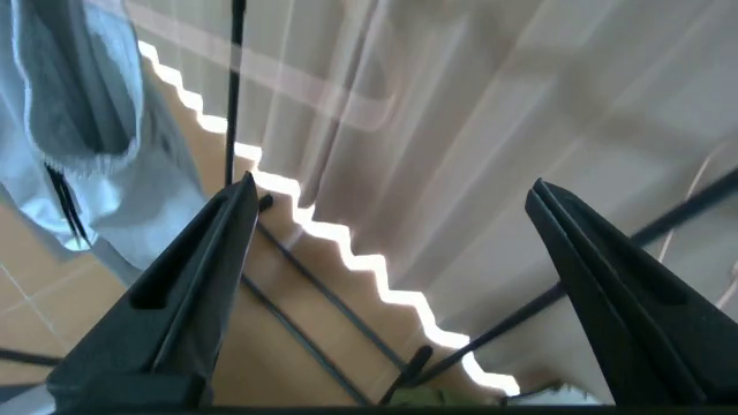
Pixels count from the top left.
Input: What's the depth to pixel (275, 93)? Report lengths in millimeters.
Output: 1084
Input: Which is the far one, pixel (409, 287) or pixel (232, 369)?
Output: pixel (409, 287)
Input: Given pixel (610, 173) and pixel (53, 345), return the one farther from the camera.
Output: pixel (53, 345)
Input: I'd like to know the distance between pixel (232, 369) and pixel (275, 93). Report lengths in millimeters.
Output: 763
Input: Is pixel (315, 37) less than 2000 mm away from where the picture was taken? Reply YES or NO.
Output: YES
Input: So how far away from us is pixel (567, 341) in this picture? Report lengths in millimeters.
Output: 846
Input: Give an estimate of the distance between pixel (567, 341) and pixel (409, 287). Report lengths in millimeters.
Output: 518
